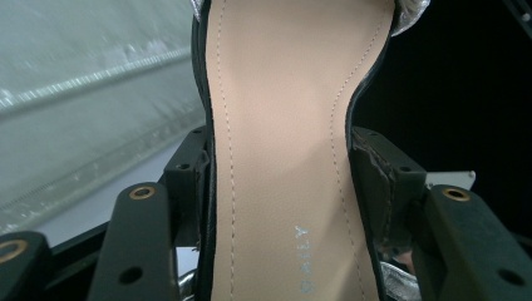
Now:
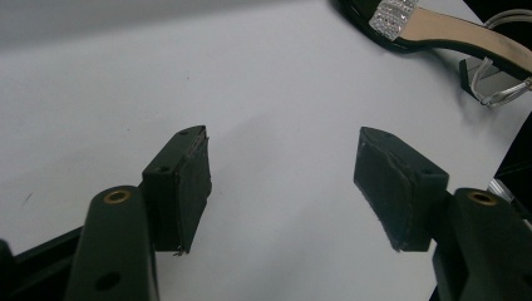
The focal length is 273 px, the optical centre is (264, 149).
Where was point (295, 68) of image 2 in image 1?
hidden
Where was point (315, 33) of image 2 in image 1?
hidden
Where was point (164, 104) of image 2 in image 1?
out of view
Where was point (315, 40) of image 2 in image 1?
hidden
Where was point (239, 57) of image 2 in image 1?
hidden
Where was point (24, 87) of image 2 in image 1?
out of view
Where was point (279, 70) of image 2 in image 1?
hidden
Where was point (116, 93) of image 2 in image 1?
out of view
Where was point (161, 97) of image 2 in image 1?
out of view
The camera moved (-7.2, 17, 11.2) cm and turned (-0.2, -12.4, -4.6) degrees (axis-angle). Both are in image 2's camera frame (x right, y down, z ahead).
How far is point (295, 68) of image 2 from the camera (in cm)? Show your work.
Match in image 1: hidden, so can't triangulate
Estimated depth ≈ 19.9 cm
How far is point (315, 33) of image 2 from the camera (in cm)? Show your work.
Match in image 1: hidden, so can't triangulate
Estimated depth ≈ 22.8 cm
